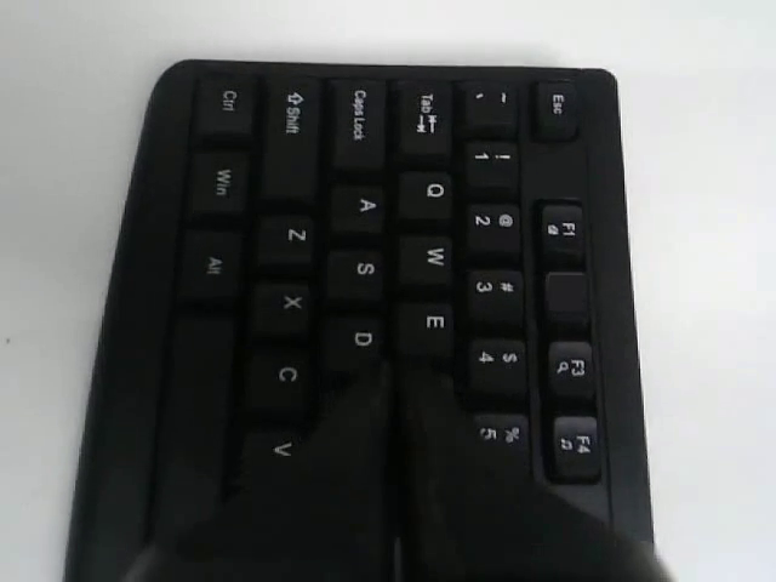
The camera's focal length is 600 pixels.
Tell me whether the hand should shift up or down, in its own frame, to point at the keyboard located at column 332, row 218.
Up.
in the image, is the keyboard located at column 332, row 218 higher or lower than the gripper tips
Higher.
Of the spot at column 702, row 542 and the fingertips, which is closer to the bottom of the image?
The spot at column 702, row 542.
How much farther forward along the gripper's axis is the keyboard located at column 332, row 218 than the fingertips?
58mm.
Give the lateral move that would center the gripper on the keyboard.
Left 16mm.
